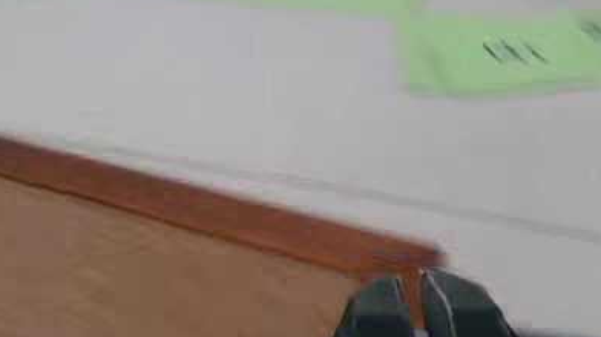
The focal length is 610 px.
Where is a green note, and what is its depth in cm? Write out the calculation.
Location: (457, 54)
Edges: (405, 55), (591, 53)
Size in the image = √((591 - 405)² + (55 - 53)²) = 186 px
Actual size ≈ 9.2 cm
Depth = focal length × actual size / size in the image = 610 × 9.2 / 186 = 30.2 cm
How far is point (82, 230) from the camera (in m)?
0.20
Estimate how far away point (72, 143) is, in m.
0.24
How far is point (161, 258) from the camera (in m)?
0.19
